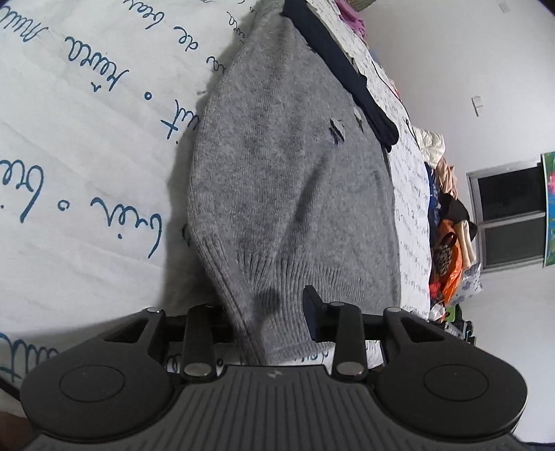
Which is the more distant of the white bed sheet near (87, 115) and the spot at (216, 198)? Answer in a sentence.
Measured from the camera, the farther of the white bed sheet near (87, 115) and the spot at (216, 198) is the spot at (216, 198).

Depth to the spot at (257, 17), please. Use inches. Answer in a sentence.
The estimated depth of the spot at (257, 17) from the camera is 8.3 inches.

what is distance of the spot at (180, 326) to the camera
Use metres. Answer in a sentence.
The z-distance from the camera to the spot at (180, 326) is 0.094 metres.

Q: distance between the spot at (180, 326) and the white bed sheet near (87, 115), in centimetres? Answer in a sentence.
The straight-line distance between the spot at (180, 326) and the white bed sheet near (87, 115) is 10.1 centimetres.

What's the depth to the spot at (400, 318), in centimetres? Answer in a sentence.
The camera is separated from the spot at (400, 318) by 8.8 centimetres.

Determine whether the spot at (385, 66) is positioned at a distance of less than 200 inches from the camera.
Yes.

